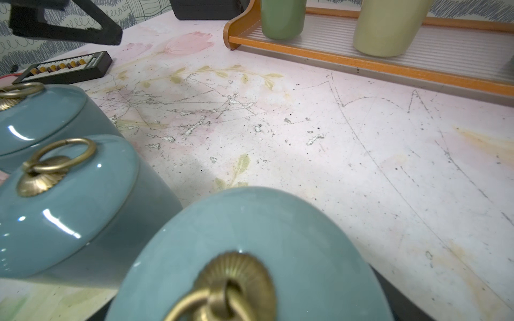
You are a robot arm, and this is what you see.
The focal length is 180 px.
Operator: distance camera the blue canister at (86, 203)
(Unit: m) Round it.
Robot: 0.08 m
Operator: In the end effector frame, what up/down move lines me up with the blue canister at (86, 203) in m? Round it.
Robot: Up 0.03 m
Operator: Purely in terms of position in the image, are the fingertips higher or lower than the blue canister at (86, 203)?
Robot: Lower
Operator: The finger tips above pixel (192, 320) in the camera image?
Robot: Yes
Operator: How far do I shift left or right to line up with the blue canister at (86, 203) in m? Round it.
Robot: Left 0.08 m
